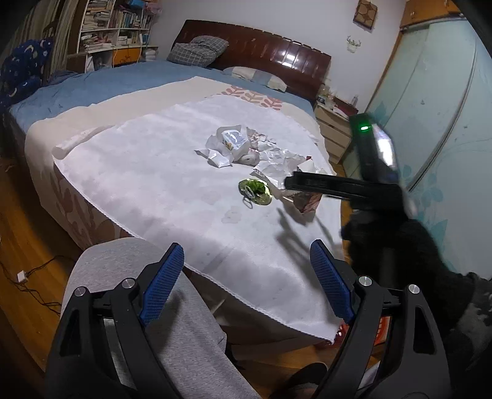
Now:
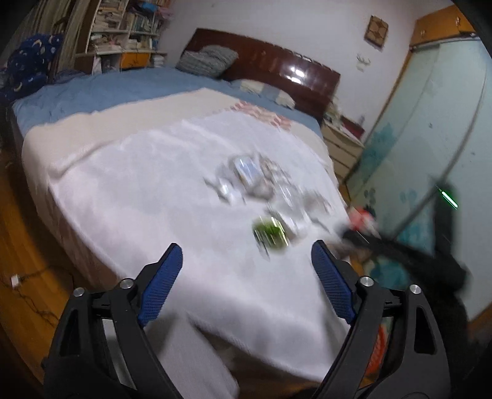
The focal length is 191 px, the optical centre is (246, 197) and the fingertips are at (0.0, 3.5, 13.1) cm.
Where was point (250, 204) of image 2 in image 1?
[236, 167]
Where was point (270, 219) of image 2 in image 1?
[256, 179]
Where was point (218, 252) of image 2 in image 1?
[206, 203]
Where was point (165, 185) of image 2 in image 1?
[160, 156]
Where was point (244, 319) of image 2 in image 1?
[230, 265]
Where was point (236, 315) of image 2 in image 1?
[221, 260]
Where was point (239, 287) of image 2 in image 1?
[225, 233]
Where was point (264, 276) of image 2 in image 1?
[249, 224]
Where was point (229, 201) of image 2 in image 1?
[218, 165]
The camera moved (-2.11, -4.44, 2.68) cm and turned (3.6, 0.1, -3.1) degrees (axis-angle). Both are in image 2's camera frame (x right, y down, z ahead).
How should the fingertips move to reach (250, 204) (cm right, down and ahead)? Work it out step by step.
Match in image 1: (236, 167)
Lens distortion: small
With the camera's turn undone = (236, 167) rotated by (-3.6, -0.1, 3.1) degrees = (237, 179)
Shift in y = 179 - 204 = -25 px
Pixels from centre = 179 - 197 = -18 px
Depth = (focal length · move down - pixels from centre · move ahead) / shift = (191 · (-4.44) - (-18) · 2.68) / (-25) = (-848.04 - (-48.24)) / (-25) = -799.8 / (-25) = 32.0 cm
Right of the camera = (x - centre x) · depth / focal length = (250 - 246) · 32.0 / 191 = 0.7 cm
Down from the camera = (y - centre y) · depth / focal length = (204 - 197) · 32.0 / 191 = 1.2 cm
Offset = (right, down, depth) - fingertips = (0.7, 1.2, 32.0) - (0.0, 3.5, 13.1) = (0.7, -2.3, 18.9) cm
Is that point where the fingertips would close? no
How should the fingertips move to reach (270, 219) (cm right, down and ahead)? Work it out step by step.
Match in image 1: (256, 179)
Lens distortion: small
With the camera's turn undone = (256, 179) rotated by (-3.6, -0.1, 3.1) degrees = (256, 192)
Shift in y = 192 - 219 = -27 px
Pixels from centre = 192 - 197 = -5 px
Depth = (focal length · move down - pixels from centre · move ahead) / shift = (191 · (-4.44) - (-5) · 2.68) / (-27) = (-848.04 - (-13.4)) / (-27) = -834.64 / (-27) = 30.9 cm
Right of the camera ≈ 4.0 cm
Down from the camera ≈ 3.7 cm
Offset = (right, down, depth) - fingertips = (4.0, 3.7, 30.9) - (0.0, 3.5, 13.1) = (4.0, 0.2, 17.8) cm
Is that point where the fingertips would close? no
